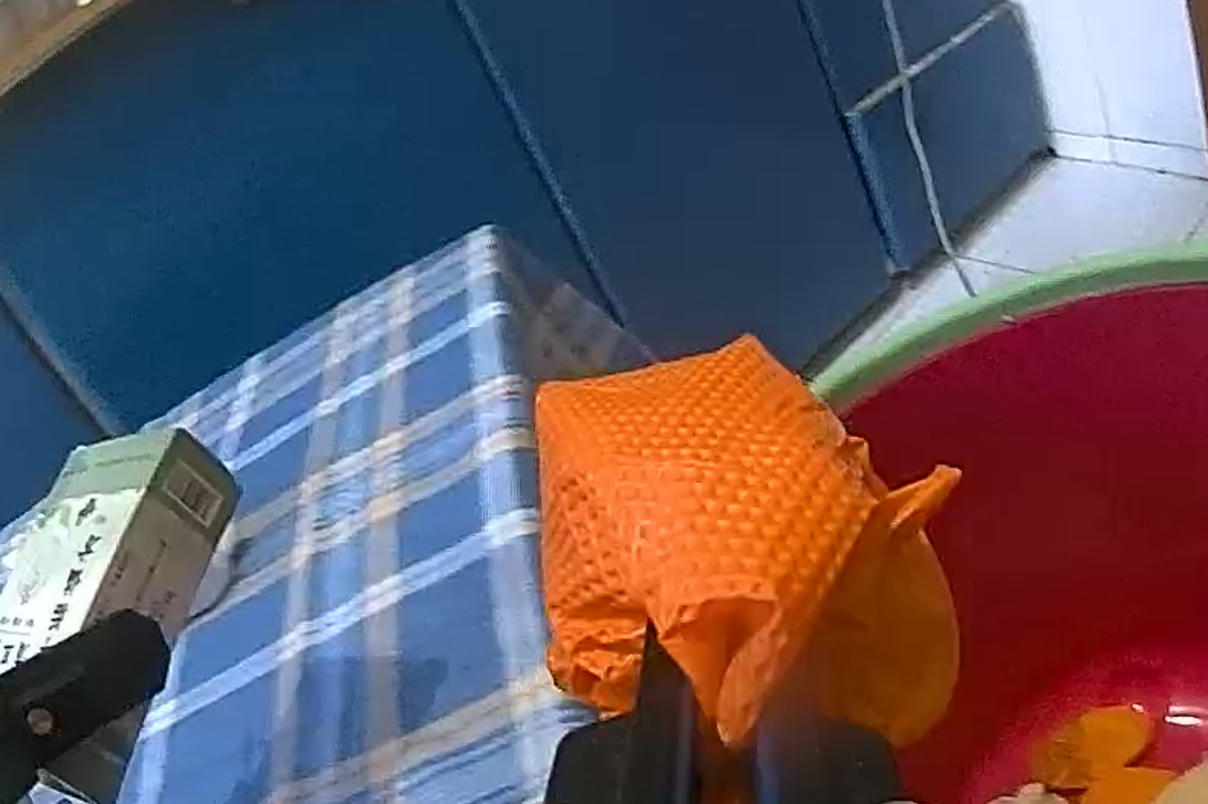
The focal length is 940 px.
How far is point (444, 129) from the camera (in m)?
0.803
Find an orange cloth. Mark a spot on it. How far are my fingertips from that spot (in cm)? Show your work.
Where the fingertips would meet: pixel (726, 664), depth: about 12.9 cm
Orange cloth: pixel (716, 508), depth: about 11.5 cm
Ahead = object depth - fingertip depth = 11.5 - 12.9 = -1.4 cm
Right of the fingertips: about -0.1 cm
Down from the fingertips: about -2.4 cm
Total distance = sqrt(ahead^2 + right^2 + down^2) = sqrt((-1.4)^2 + (-0.1)^2 + (-2.4)^2) = 2.8 cm
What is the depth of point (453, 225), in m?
0.836
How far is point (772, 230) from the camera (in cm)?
109.0
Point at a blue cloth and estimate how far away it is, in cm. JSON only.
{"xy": [360, 702], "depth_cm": 25.0}
